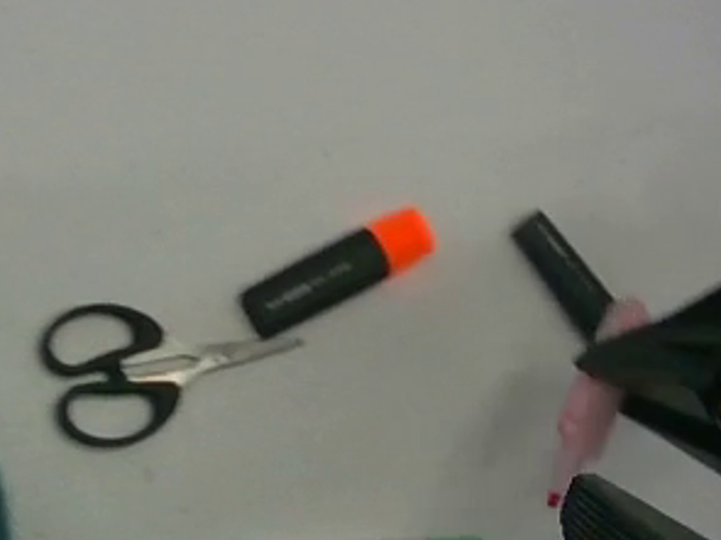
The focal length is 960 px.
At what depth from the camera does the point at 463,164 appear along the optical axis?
0.521 meters

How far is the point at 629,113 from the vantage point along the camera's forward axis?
1.991ft

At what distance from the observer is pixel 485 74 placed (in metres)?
0.554

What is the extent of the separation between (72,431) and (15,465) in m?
0.025

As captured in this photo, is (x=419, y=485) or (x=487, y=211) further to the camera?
(x=487, y=211)

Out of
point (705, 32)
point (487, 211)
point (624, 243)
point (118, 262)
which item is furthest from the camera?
point (705, 32)

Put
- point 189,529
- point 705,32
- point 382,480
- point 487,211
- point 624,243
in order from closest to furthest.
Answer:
1. point 189,529
2. point 382,480
3. point 487,211
4. point 624,243
5. point 705,32

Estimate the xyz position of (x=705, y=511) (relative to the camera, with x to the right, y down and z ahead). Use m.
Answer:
(0.191, 0.134, 0.523)

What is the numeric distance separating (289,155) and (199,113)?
47 millimetres

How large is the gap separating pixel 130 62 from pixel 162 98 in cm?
2.1

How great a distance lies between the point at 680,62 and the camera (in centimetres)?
65.2

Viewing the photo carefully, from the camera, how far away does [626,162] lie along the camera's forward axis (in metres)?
0.590

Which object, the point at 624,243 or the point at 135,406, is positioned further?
the point at 624,243

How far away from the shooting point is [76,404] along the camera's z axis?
37.0 centimetres

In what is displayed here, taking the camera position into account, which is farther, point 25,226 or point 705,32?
point 705,32

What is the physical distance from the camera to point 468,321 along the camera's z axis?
48.5 cm

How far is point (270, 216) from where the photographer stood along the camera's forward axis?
0.448m

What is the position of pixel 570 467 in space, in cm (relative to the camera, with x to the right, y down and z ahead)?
(9.0, 8.5, 40.5)

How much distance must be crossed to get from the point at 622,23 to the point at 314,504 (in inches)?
15.42

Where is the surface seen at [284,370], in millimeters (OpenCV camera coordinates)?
(-34, 45, 422)

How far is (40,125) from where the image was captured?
0.406m

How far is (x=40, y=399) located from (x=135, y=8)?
0.631 ft

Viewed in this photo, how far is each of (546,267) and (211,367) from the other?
0.201m
